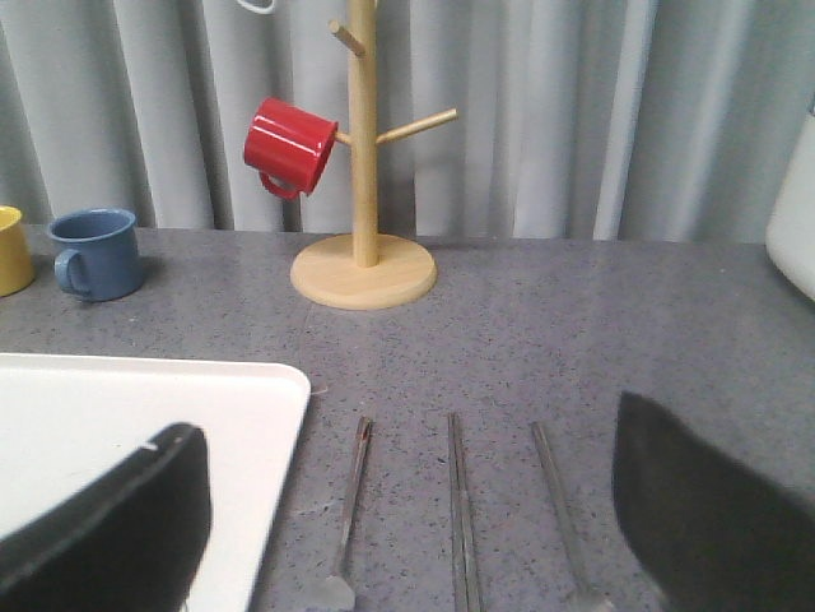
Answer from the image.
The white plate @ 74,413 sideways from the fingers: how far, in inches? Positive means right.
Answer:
-10
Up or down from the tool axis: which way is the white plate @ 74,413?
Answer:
down
